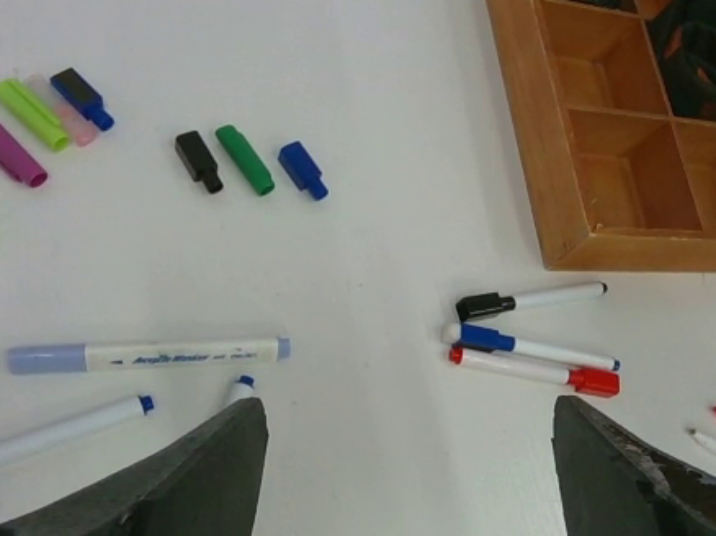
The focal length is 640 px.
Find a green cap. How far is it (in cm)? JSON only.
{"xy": [234, 142], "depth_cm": 34.1}
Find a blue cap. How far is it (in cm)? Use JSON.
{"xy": [67, 358], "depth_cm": 27.8}
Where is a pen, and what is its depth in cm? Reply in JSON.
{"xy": [713, 445], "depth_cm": 38.9}
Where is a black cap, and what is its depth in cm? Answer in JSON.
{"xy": [478, 306], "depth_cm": 35.6}
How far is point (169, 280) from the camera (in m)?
0.315
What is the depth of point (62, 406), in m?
0.279
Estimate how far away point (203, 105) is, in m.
0.354
